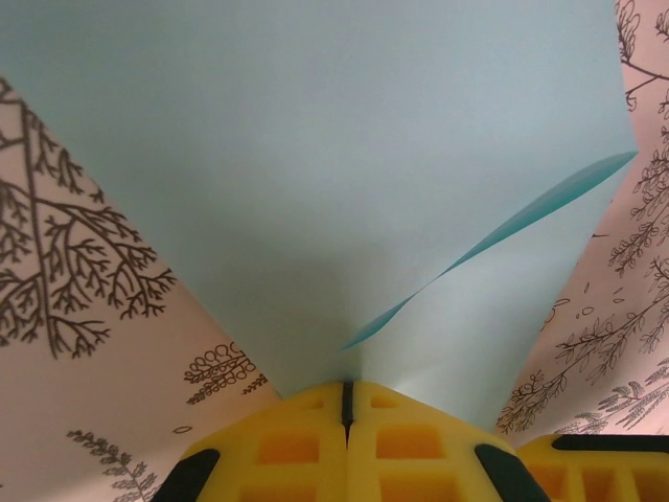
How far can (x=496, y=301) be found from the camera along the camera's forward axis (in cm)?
10.0

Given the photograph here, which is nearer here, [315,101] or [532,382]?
[315,101]

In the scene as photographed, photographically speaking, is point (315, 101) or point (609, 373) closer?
point (315, 101)

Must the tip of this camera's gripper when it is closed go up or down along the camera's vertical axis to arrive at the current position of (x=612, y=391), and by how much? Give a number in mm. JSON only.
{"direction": "down", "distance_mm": 19}

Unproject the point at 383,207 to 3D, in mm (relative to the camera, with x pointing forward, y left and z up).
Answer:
(77, -8, 8)

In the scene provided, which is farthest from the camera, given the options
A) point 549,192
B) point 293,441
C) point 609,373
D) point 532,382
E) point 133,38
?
point 609,373

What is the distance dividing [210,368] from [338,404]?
25 millimetres

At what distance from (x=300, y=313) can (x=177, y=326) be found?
0.073 feet

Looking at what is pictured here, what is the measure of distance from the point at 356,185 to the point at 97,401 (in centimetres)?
5.8

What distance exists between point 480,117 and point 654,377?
0.153 metres

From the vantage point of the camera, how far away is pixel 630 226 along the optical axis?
114mm

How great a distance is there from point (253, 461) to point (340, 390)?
0.026m

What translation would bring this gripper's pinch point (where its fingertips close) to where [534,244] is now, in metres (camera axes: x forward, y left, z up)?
(0.004, -0.046, 0.036)

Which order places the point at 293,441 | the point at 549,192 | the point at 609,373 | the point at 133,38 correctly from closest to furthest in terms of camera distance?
the point at 133,38 → the point at 293,441 → the point at 549,192 → the point at 609,373

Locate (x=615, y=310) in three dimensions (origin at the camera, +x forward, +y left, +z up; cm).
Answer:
(12.9, -8.9, -1.9)

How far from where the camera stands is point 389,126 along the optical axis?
0.071 m

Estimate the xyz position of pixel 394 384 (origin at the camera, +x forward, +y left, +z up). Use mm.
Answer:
(97, -14, -32)

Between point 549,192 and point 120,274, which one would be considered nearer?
point 120,274

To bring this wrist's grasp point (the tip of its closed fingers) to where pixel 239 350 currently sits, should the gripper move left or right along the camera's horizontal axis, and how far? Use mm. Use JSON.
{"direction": "left", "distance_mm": 20}

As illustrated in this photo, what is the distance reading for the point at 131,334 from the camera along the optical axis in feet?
0.220

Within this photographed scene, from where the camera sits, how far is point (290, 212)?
0.070 metres

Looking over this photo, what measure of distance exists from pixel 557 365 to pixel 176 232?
121 millimetres

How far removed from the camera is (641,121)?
0.321ft

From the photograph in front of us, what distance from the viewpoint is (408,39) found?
0.217ft

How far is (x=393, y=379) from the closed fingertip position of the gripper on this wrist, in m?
0.012

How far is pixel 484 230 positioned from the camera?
0.090 meters

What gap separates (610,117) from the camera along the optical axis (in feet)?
0.305
